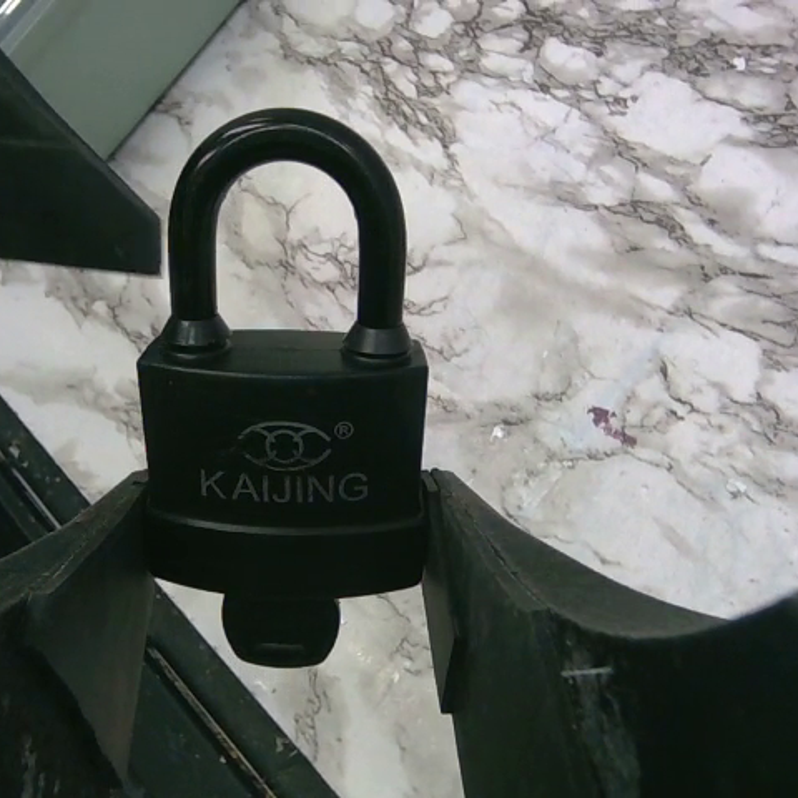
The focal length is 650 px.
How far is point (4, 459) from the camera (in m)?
0.422
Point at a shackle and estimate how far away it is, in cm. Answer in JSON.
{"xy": [278, 133], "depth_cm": 10.4}
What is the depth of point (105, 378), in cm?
40.7
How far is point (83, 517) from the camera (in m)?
0.114
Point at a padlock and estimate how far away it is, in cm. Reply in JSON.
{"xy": [285, 433], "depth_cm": 11.4}
